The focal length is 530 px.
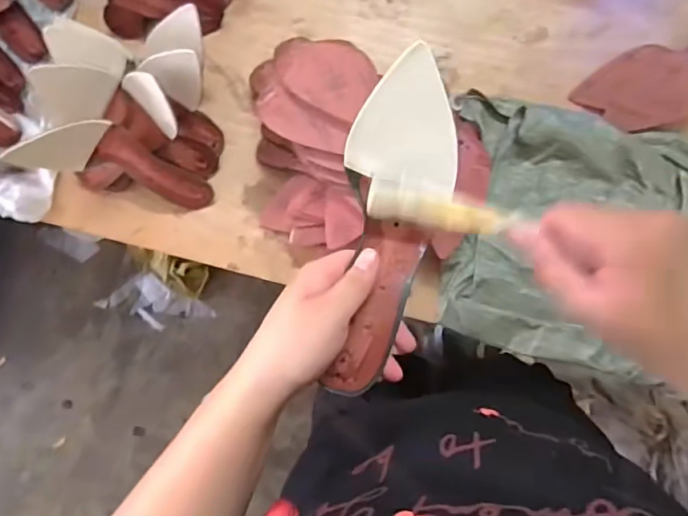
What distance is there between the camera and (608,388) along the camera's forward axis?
1251 millimetres

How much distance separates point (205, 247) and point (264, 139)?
0.518 feet

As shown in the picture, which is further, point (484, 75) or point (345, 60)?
point (484, 75)

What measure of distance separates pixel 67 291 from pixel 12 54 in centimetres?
81.1

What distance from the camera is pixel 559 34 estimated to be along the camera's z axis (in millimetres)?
663

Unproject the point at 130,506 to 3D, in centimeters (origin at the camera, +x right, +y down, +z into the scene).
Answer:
(-14.4, 16.6, 35.8)

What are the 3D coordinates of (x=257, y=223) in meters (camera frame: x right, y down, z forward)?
(-0.113, -0.045, 0.669)

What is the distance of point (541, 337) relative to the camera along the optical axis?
0.64m

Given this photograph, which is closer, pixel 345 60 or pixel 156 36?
pixel 345 60

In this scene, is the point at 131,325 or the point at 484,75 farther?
the point at 131,325

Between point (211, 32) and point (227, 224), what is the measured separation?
0.26 metres

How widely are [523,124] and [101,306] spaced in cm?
111.9

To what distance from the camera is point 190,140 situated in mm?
637

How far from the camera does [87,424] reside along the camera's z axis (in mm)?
1324

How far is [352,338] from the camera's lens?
0.38 meters

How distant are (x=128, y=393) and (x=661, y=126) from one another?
125.6cm

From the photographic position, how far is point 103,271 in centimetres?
132.2

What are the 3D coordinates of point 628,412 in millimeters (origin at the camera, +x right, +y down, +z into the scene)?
(605, 325, 1228)

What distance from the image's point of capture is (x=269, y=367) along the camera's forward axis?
1.139ft

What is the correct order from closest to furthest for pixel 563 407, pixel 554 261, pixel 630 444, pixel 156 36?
pixel 554 261 < pixel 156 36 < pixel 563 407 < pixel 630 444

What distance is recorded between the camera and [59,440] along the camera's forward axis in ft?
4.29

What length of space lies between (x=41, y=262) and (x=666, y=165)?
1.36 meters

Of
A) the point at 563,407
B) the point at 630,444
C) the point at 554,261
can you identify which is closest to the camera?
the point at 554,261
